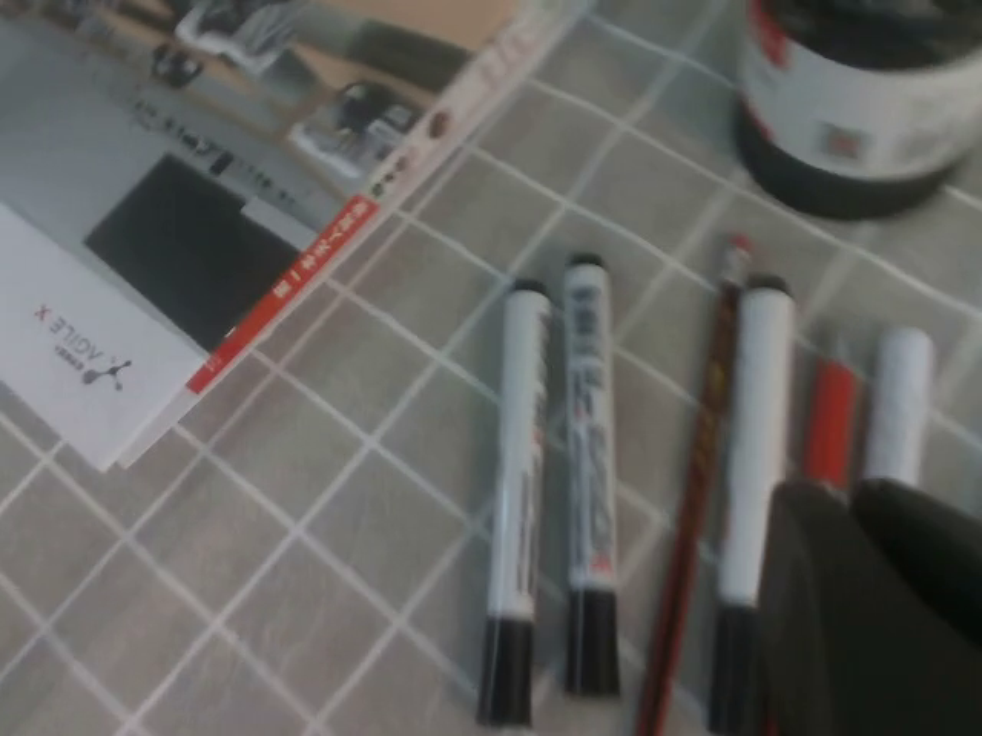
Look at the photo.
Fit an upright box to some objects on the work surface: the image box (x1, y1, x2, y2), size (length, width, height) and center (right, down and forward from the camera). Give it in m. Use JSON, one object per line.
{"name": "white marker pen", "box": [565, 255, 620, 696], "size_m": [0.144, 0.015, 0.016], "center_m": [0.033, 0.031, 0.304]}
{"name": "white marker pen", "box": [477, 281, 551, 727], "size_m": [0.144, 0.016, 0.016], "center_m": [0.009, 0.040, 0.303]}

